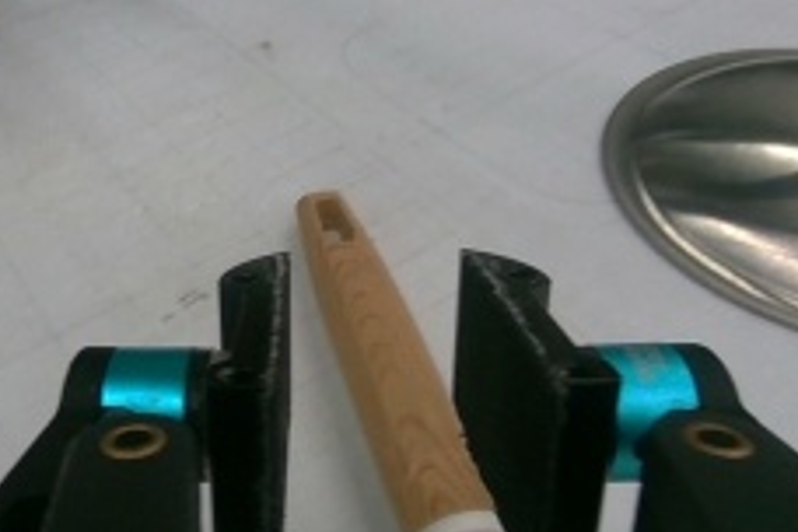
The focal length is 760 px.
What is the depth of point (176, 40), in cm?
34.0
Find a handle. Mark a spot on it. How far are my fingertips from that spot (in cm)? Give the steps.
Where the fingertips would meet: at (356, 334), depth ≈ 11.2 cm
Handle: at (407, 414), depth ≈ 17.1 cm
Ahead = object depth - fingertip depth = 17.1 - 11.2 = 5.9 cm
Right of the fingertips ≈ 1.6 cm
Down from the fingertips ≈ 2.2 cm
Straight-line distance = √(ahead² + right² + down²) = √(5.9² + 1.6² + 2.2²) = 6.5 cm
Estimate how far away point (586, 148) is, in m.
0.265
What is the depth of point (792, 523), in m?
0.056
